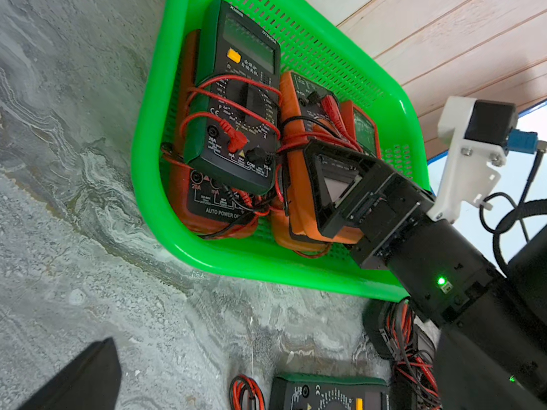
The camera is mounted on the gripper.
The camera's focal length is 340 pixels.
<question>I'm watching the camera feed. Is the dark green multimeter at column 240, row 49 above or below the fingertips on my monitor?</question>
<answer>Above</answer>
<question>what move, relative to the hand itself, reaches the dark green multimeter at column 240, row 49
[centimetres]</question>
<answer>Left: 3.3 cm, up: 3.2 cm, forward: 25.0 cm</answer>
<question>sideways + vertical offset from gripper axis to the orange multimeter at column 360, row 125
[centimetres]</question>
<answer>Right: 10.9 cm, down: 7.4 cm</answer>
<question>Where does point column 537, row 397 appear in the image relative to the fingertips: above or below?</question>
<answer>Below</answer>
